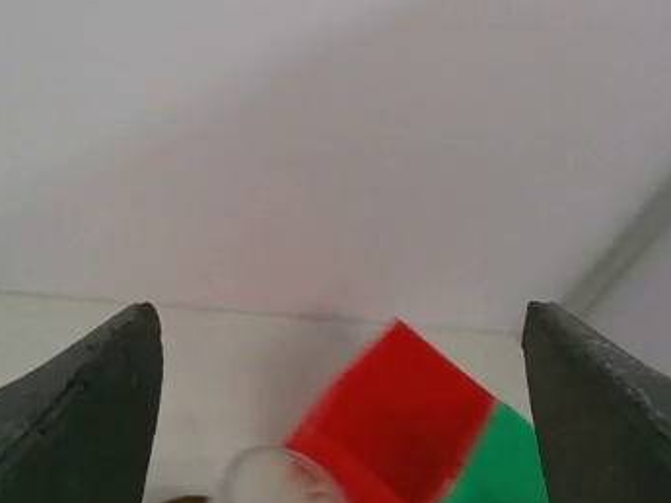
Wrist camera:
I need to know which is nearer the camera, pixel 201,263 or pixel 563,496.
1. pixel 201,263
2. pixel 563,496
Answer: 2
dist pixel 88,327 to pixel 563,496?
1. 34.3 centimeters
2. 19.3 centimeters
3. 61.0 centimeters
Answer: 3
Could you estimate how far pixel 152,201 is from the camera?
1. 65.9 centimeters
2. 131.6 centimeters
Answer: 1
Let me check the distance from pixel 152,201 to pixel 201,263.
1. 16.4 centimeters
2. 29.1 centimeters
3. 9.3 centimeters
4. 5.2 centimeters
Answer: 3
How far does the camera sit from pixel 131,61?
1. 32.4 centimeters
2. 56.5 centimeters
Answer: 2
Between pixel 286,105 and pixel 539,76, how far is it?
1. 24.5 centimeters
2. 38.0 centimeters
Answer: 1
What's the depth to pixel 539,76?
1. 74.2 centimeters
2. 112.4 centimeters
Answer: 1
